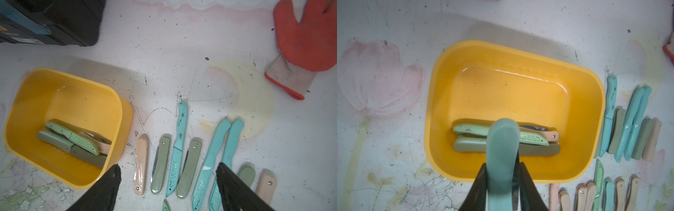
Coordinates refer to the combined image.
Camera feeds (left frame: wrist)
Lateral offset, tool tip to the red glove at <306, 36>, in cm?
right: 24.5 cm
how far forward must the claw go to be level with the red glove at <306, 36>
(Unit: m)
~0.174 m
